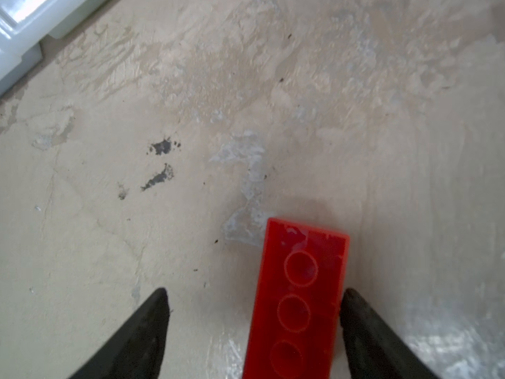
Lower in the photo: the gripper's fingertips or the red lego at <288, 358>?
the red lego at <288, 358>
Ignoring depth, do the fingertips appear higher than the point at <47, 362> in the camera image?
yes
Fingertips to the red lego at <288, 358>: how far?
21 mm
